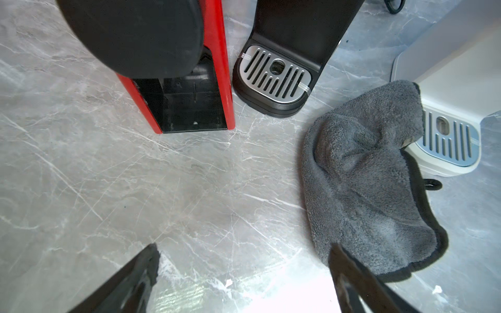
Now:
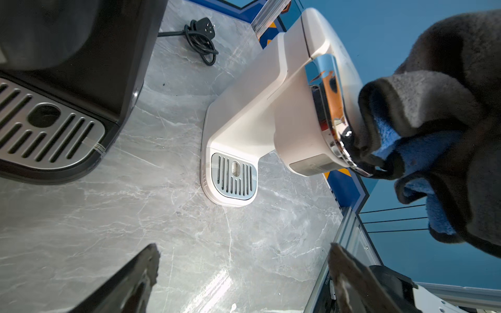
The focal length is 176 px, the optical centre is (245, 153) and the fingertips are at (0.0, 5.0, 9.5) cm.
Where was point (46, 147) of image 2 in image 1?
[279, 88]
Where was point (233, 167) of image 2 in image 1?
[439, 125]
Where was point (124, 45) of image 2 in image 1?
out of view
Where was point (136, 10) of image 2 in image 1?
out of view
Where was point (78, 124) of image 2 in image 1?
[295, 73]
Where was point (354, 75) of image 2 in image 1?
out of view
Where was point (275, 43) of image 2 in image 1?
out of view
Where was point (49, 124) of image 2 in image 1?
[280, 72]
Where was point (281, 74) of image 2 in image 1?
out of view
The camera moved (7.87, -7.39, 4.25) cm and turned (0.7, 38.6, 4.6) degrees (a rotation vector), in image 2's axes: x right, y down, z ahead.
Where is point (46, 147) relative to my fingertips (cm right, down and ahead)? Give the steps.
Same point in image 1: (279, 88)
Lens distortion: small
Corrected for the turn = (279, 88) rotated by (-0.7, -38.6, -4.6) degrees = (147, 85)
Parallax in x = 147 − 46 = 101 px
Pixels from centre = 147 − 245 = -98 px
Depth = (focal length × move right − pixels from centre × move ahead) ÷ parallax = (176 × 7.87 − (-98) × 4.25) ÷ 101 = (1385.12 − (-416.5)) ÷ 101 = 1801.62 ÷ 101 = 17.8 cm
Right of the camera ≈ -20.3 cm
Down from the camera ≈ -0.6 cm
Offset = (right, down, depth) − fingertips = (-20.3, -0.6, 17.8) − (0.0, 5.0, 9.5) = (-20.3, -5.6, 8.3) cm
If I closed now, would that point be between the fingertips? no
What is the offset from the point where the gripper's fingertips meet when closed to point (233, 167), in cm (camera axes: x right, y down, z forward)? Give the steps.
Same point in image 1: (439, 125)
Lens distortion: small
Corrected for the turn = (439, 125) rotated by (-0.7, -38.6, -4.6) degrees = (272, 129)
Parallax in x = 272 − 233 = 39 px
Pixels from centre = 272 − 245 = 27 px
Depth = (focal length × move right − pixels from centre × move ahead) ÷ parallax = (176 × 7.87 − 27 × 4.25) ÷ 39 = (1385.12 − 114.75) ÷ 39 = 1270.37 ÷ 39 = 32.6 cm
Right of the camera ≈ -2.2 cm
Down from the camera ≈ 2.4 cm
Offset = (right, down, depth) − fingertips = (-2.2, 2.4, 32.6) − (0.0, 5.0, 9.5) = (-2.2, -2.6, 23.1) cm
If I closed now, would that point be between the fingertips? no
